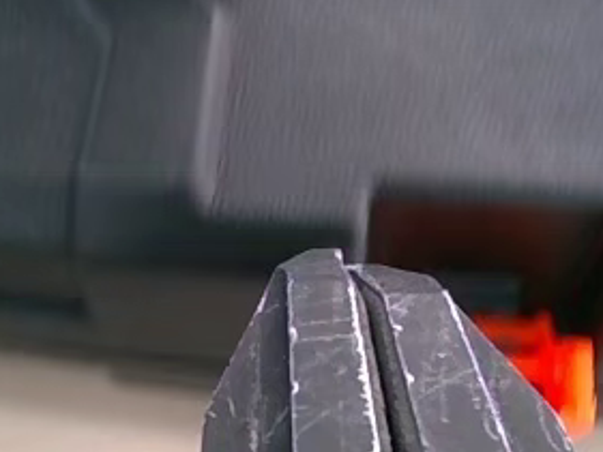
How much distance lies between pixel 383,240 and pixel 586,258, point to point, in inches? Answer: Roughly 1.2 in.
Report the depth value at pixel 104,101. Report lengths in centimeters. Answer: Approximately 12.6 cm.
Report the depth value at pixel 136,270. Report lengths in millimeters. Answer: Somewhere near 120 mm.
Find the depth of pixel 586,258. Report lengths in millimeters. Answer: 124 mm or so.
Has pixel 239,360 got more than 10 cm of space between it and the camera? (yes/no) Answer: no
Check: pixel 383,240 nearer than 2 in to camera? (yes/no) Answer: no
